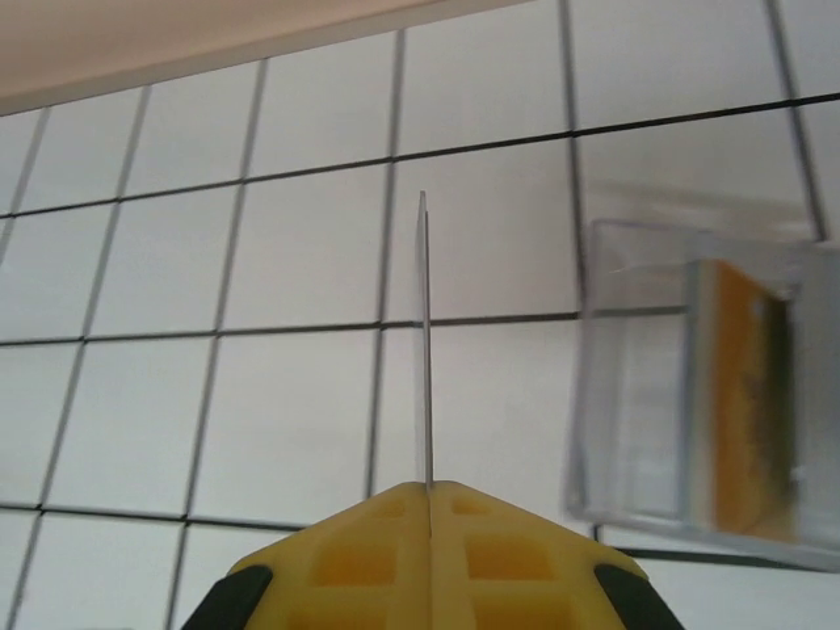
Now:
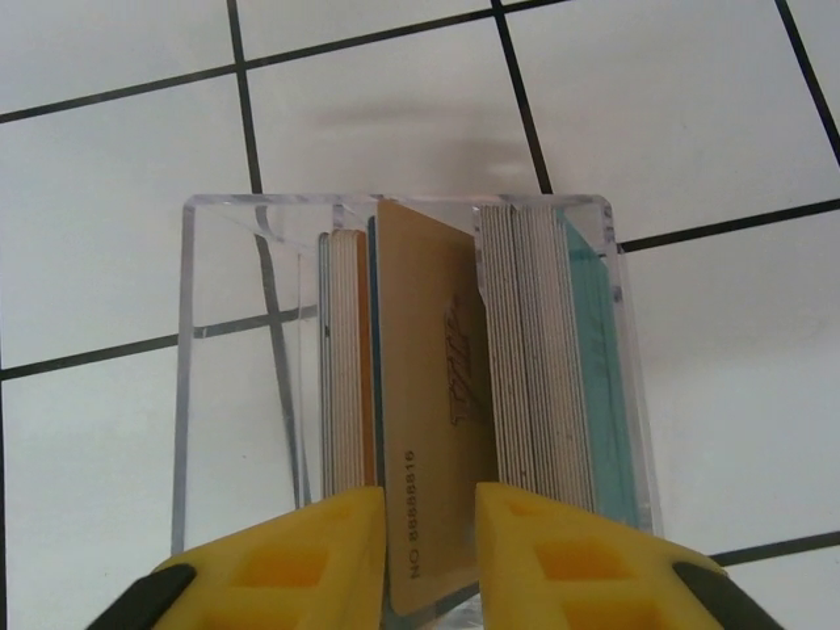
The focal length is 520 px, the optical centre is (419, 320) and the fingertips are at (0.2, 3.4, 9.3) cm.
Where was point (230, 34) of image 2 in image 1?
[565, 110]
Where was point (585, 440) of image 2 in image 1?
out of view
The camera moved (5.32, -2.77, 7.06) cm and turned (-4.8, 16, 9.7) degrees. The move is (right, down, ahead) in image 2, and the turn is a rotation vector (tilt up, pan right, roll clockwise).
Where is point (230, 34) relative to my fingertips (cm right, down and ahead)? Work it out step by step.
Same point in image 1: (565, 110)
Lens distortion: small
With the camera's turn undone = (565, 110) rotated by (4.8, -16, -9.7) degrees = (378, 55)
Parallax in x = 378 − 230 = 148 px
Pixels from centre = 378 − 419 = -41 px
Depth = (focal length × move right − pixels from centre × move ahead) / parallax = (520 × 5.32 − (-41) × 7.06) / 148 = (2766.4 − (-289.46)) / 148 = 3055.86 / 148 = 20.6 cm
Right of the camera = (x − centre x) × depth / focal length = (230 − 419) × 20.6 / 520 = -7.5 cm
Down from the camera = (y − centre y) × depth / focal length = (34 − 320) × 20.6 / 520 = -11.3 cm
Offset = (right, down, depth) − fingertips = (-7.5, -11.3, 20.6) − (0.2, 3.4, 9.3) = (-7.7, -14.7, 11.3) cm
Between the fingers? no
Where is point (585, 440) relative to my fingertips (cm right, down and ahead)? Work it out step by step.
Same point in image 1: out of view, so can't triangulate
Depth by eye ≈ 9.0 cm
Right of the camera = (x − centre x) × depth / focal length = (585 − 419) × 9.0 / 520 = 2.9 cm
Down from the camera = (y − centre y) × depth / focal length = (440 − 320) × 9.0 / 520 = 2.1 cm
Offset = (right, down, depth) − fingertips = (2.9, 2.1, 9.0) − (0.2, 3.4, 9.3) = (2.7, -1.3, -0.3) cm
Between the fingers? maybe
